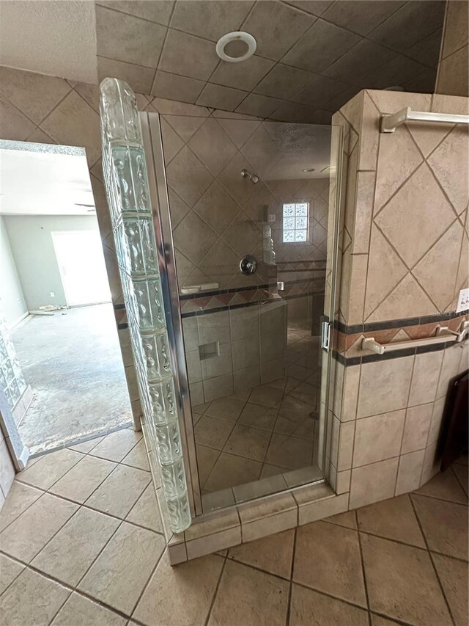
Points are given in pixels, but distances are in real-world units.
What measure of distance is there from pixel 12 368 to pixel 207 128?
2122 millimetres

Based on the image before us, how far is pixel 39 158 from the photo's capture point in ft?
7.38

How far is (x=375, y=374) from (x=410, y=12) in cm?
133

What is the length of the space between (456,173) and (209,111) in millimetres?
1308

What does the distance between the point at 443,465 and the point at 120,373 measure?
254 cm

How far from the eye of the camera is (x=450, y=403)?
1.12 metres

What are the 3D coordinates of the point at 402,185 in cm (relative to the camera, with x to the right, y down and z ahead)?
(55, -42, 80)

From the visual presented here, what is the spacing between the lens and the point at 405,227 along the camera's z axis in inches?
32.9

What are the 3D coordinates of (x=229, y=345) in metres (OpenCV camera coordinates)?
(-0.04, 0.22, 1.67)

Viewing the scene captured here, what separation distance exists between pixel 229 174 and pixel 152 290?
3.62 feet

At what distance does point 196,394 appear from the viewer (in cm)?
110

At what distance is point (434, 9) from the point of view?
0.89 metres

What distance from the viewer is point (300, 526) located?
106 centimetres

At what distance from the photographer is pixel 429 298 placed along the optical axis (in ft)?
3.03

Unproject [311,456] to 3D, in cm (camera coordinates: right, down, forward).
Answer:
(38, 72, 122)

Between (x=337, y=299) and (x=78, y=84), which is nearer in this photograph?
(x=337, y=299)

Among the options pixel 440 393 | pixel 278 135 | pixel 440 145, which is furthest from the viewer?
pixel 278 135

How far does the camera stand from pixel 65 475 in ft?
4.43

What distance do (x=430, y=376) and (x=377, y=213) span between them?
2.34 feet

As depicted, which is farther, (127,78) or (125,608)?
(127,78)

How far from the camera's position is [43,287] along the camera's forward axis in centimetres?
559

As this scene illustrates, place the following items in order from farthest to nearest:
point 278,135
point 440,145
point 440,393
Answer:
point 278,135, point 440,393, point 440,145

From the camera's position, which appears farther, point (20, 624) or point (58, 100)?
point (58, 100)
